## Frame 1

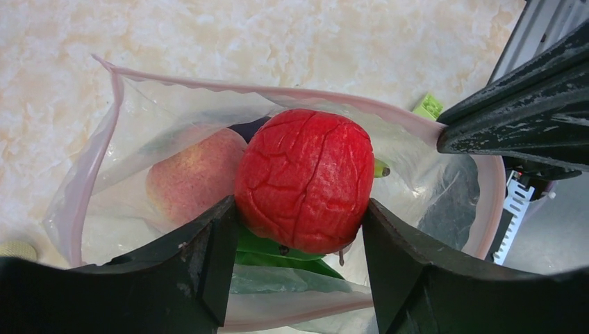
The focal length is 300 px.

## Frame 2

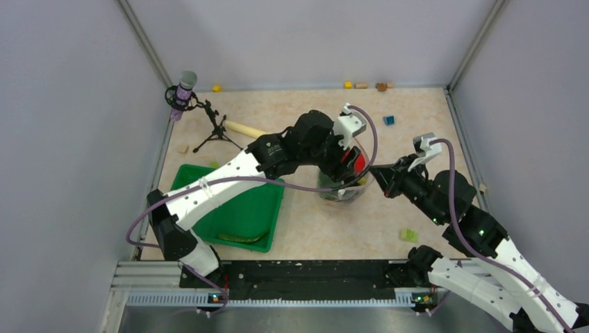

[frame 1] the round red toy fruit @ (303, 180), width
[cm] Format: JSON {"estimate_cm": 5.6}
